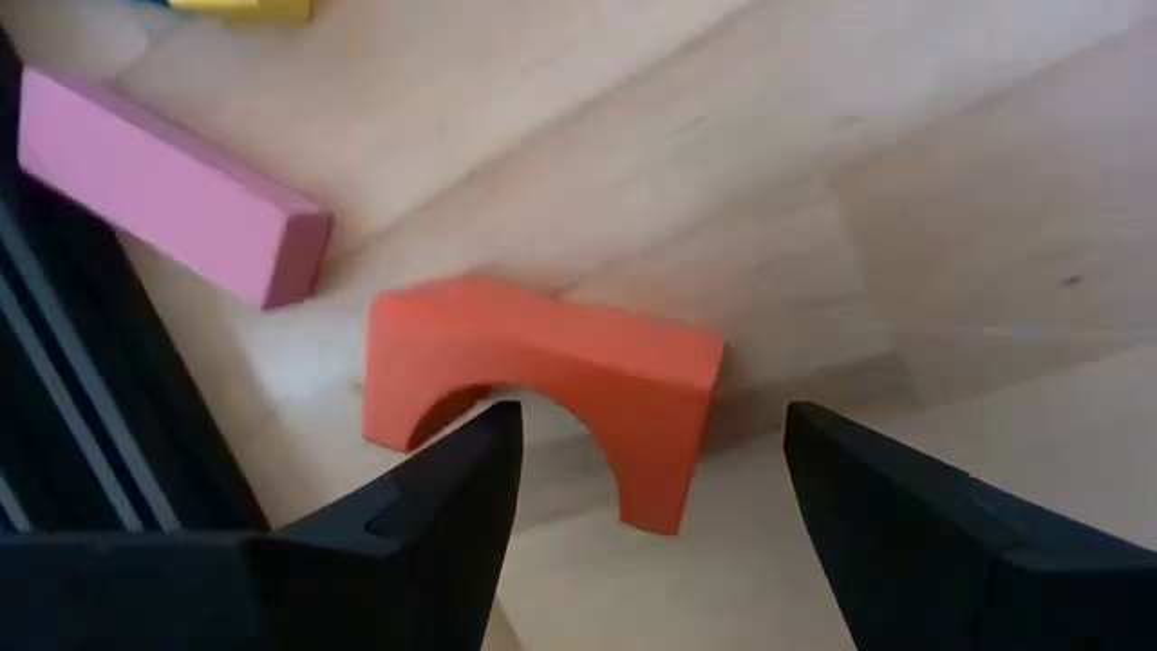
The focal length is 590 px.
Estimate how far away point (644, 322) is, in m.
0.116
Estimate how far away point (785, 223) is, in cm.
10.8
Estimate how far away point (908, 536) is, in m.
0.070
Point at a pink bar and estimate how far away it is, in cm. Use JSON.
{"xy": [172, 181], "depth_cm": 12.5}
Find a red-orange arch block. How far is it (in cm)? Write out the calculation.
Pixel: (543, 384)
Opposite edges: (367, 350), (703, 438)
Size in the image = √((703 - 367)² + (438 - 350)²) = 347 px
True size ≈ 6.3 cm
Distance = focal length × true size / size in the image = 590 × 6.3 / 347 = 10.7 cm
